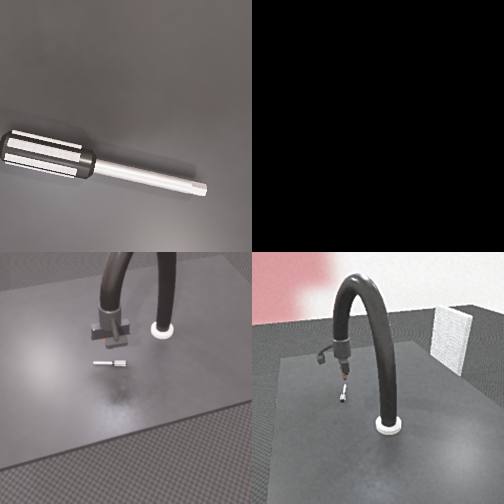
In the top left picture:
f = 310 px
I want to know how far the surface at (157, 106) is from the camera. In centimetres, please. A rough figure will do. About 19 centimetres from the camera.
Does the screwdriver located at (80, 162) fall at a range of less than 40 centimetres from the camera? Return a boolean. true
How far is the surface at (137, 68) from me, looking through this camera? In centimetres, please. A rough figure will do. The surface at (137, 68) sits about 18 centimetres away.
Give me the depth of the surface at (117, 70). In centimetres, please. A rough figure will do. 18 centimetres.
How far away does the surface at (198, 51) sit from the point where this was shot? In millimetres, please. The camera is 185 millimetres from the surface at (198, 51).
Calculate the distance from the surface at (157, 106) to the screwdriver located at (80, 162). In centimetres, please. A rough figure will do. About 6 centimetres apart.
